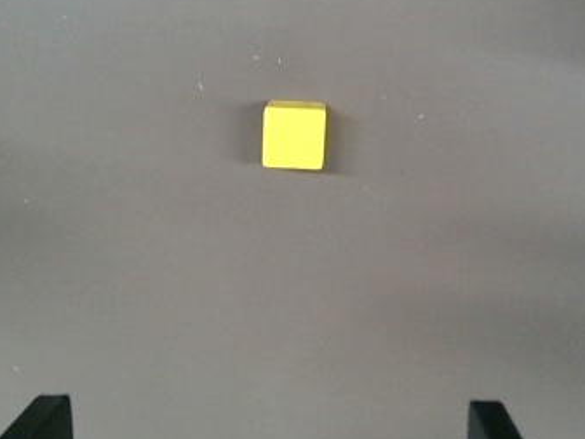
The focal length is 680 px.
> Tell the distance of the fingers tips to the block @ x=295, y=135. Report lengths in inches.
I'd put it at 15.3in.
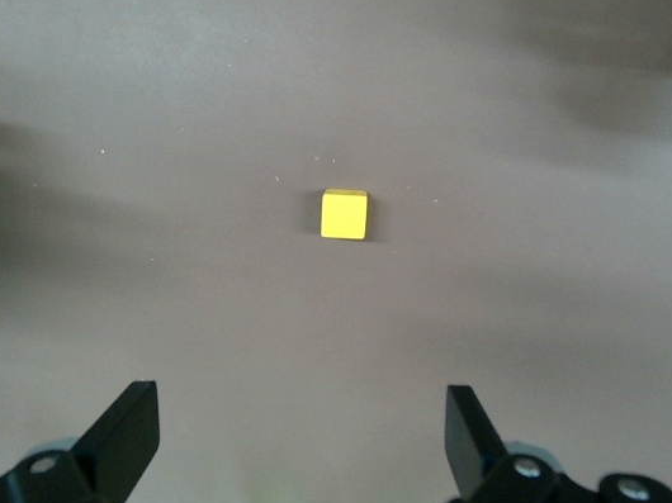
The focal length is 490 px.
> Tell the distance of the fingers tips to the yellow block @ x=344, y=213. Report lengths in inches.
I'd put it at 15.4in.
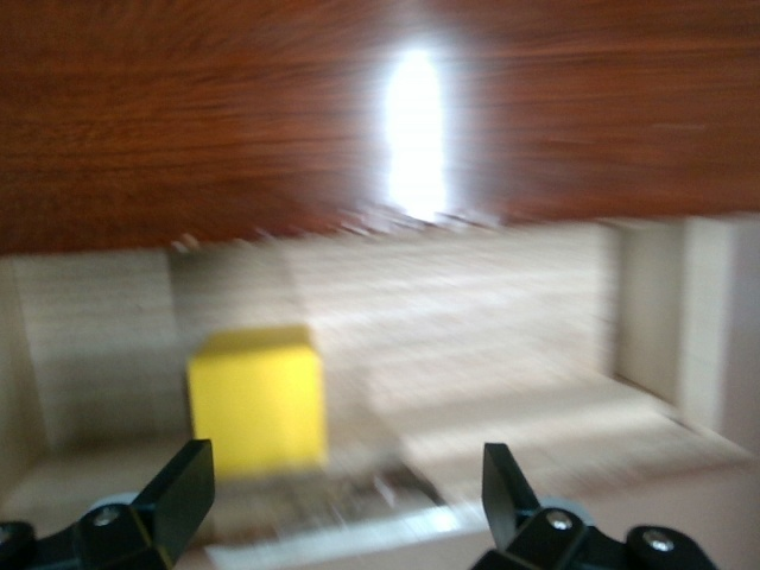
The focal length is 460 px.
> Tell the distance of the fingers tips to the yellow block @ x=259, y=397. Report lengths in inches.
I'd put it at 2.4in.
